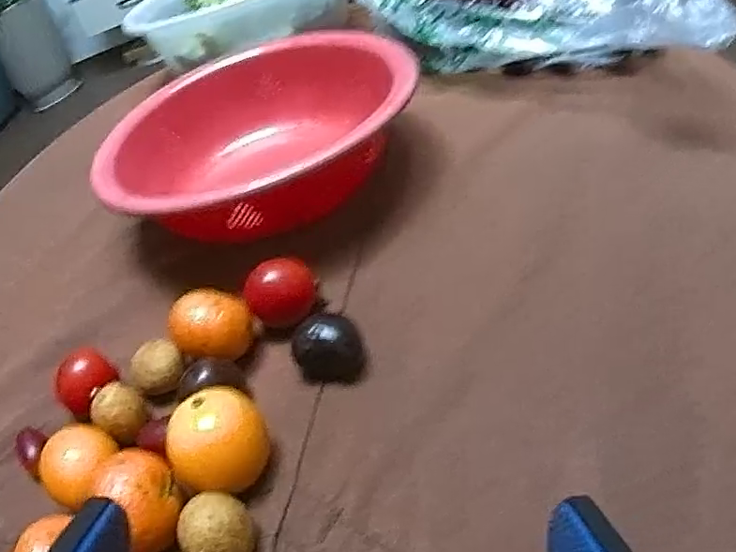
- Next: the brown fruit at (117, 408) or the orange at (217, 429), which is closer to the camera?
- the orange
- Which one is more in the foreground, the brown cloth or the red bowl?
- the brown cloth
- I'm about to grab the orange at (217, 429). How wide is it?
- approx. 1.4 inches
